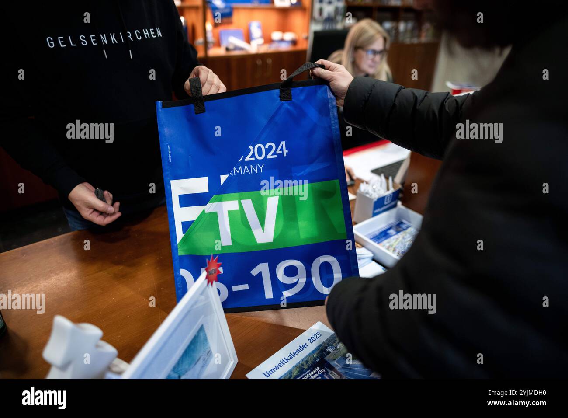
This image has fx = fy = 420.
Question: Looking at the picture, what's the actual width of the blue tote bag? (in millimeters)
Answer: 346

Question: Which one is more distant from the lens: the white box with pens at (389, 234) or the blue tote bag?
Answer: white box with pens

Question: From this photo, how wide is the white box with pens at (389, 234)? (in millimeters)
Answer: 192

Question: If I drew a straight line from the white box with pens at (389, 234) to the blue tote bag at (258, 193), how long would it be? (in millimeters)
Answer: 434

